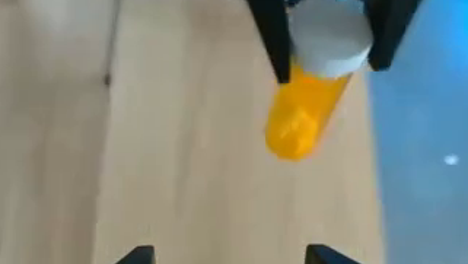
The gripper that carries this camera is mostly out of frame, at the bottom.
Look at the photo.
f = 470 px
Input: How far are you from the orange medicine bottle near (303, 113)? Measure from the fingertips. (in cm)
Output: 8.1
